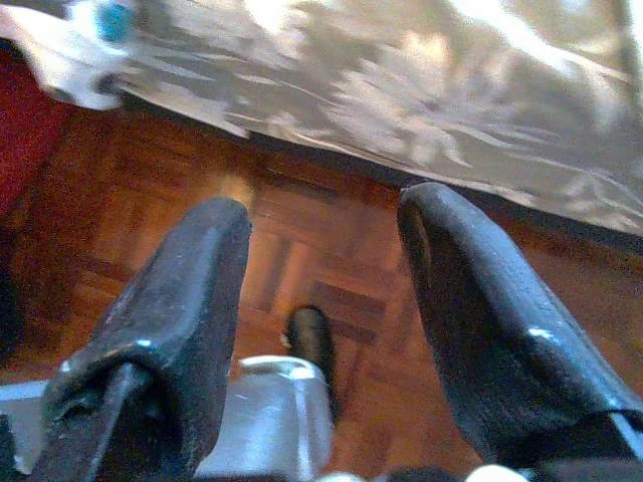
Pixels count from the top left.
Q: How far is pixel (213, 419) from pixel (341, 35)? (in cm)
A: 28.7 centimetres
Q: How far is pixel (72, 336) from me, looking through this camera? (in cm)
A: 71.7 centimetres
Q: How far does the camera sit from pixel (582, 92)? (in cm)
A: 28.2 centimetres
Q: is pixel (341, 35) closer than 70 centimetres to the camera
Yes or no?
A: yes
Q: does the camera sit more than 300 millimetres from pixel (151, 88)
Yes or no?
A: yes
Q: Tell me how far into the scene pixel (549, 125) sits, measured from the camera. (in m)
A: 0.323 metres
